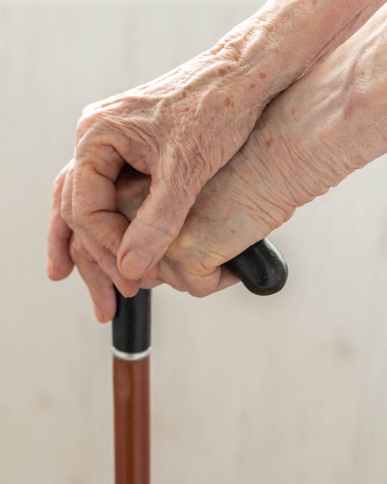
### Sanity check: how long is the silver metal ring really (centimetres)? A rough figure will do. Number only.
2

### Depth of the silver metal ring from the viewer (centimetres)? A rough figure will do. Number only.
52

